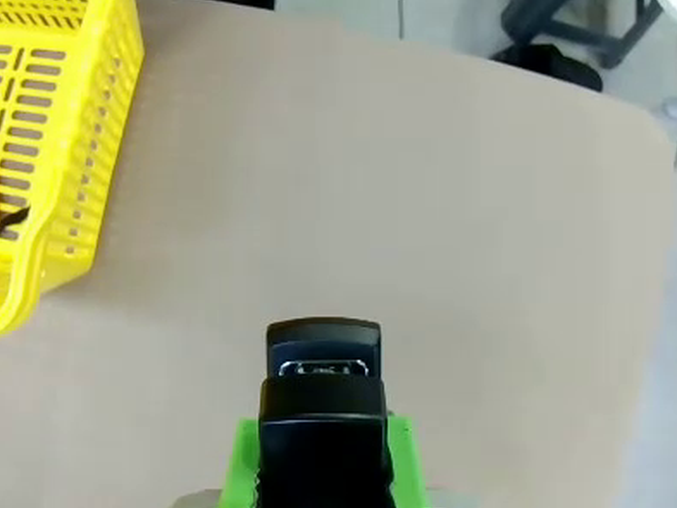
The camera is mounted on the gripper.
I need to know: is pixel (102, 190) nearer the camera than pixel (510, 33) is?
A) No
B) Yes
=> B)
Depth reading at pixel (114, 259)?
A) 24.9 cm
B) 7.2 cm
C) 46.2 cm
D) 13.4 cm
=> C)
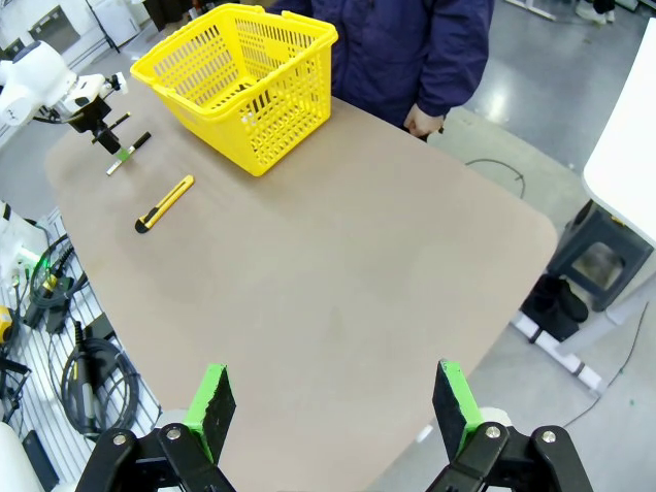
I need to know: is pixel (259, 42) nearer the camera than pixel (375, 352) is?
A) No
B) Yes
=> A)
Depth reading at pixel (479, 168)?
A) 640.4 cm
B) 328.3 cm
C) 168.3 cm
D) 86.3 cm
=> C)
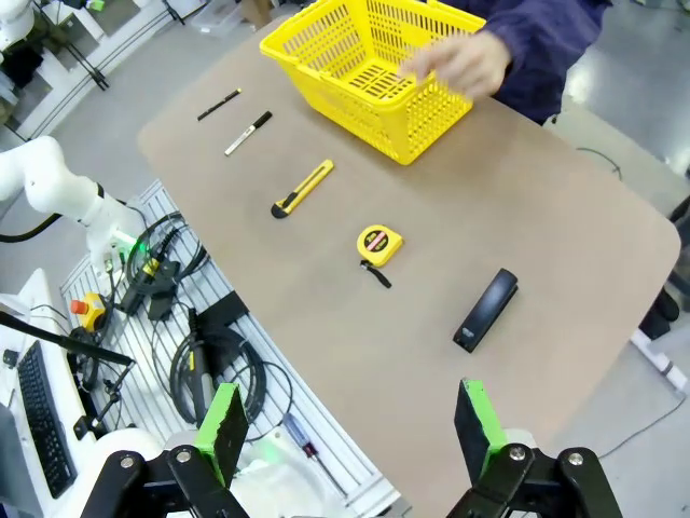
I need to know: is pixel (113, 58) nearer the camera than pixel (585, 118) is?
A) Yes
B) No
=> B)
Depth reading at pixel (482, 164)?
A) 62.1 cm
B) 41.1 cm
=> A)
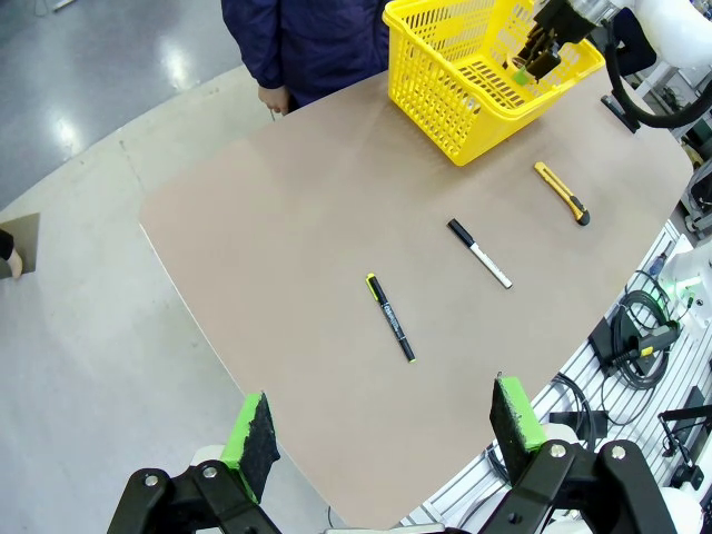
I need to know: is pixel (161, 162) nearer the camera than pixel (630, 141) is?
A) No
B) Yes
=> A)
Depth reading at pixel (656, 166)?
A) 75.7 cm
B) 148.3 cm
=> A)
